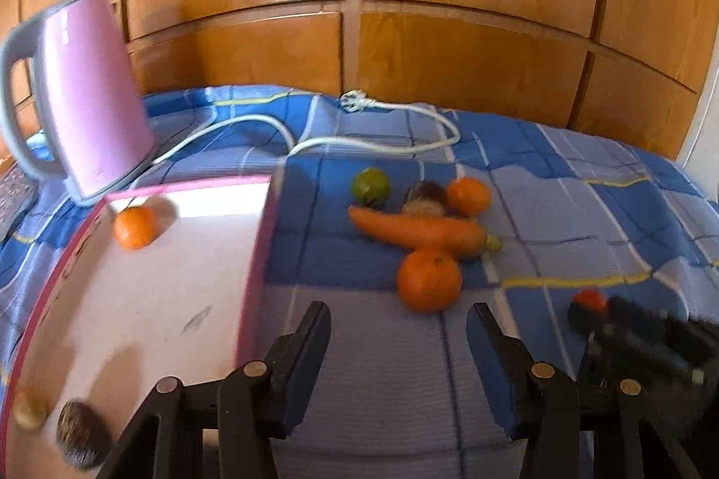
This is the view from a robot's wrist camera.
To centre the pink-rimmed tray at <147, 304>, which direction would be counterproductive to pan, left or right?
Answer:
Right
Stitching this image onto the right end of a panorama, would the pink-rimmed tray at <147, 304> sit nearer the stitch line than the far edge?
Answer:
Yes
